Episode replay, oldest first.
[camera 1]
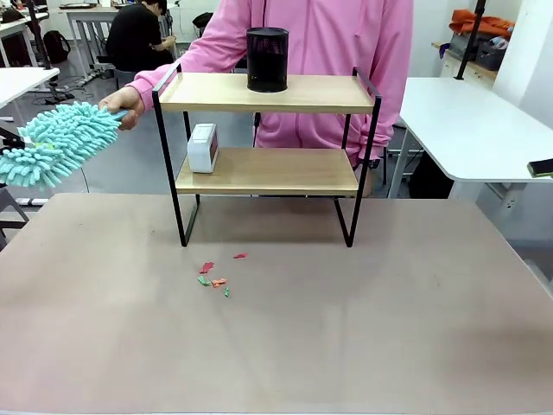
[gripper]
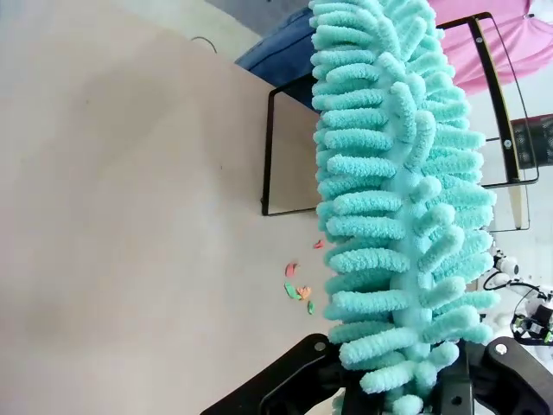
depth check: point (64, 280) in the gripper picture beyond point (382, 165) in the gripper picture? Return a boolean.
true
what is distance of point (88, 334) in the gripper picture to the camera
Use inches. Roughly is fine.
12 in from the camera.
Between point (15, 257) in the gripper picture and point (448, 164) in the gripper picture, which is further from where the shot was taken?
My answer is point (15, 257) in the gripper picture.
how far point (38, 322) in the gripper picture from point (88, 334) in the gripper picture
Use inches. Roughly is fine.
Looks like 3 in.
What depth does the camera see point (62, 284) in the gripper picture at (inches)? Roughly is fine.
That's 11 in.
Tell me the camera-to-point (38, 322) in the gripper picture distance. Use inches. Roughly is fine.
9 in or so.
